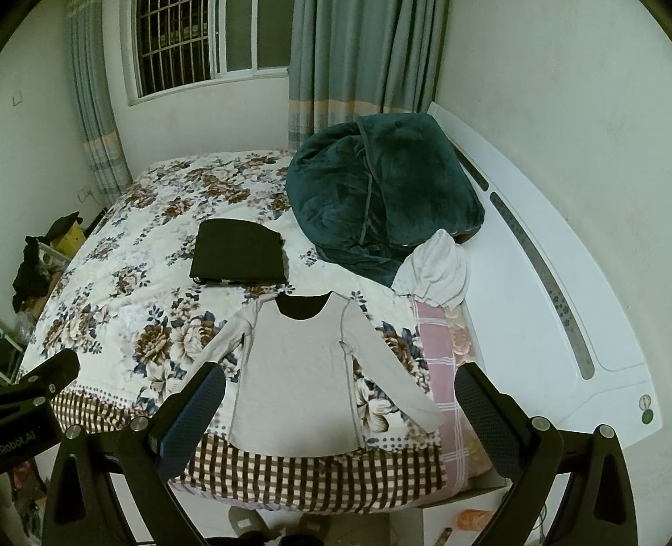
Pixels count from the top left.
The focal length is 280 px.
**Nearer to camera: point (282, 190), or point (458, 334)?**
Point (458, 334).

**How far does point (145, 229) sit from point (174, 321)?**
60.3 centimeters.

**I need the actual distance from point (240, 205) to point (399, 477), not the on-screen one.**
118.6 centimeters.

**is point (399, 477) nearer to camera compared to point (145, 229)
Yes or no?**
Yes.

**Is point (174, 321) in excess of 40 centimeters from the lens? Yes or no?**
Yes.

**So how far away from us is point (351, 206) in this picture?**
102.5 centimeters.

**Is distance camera to point (240, 205) smaller than 170 centimeters? Yes or no?**
Yes.

**How far is point (351, 206) to point (282, 190)?**
43.6 centimeters.

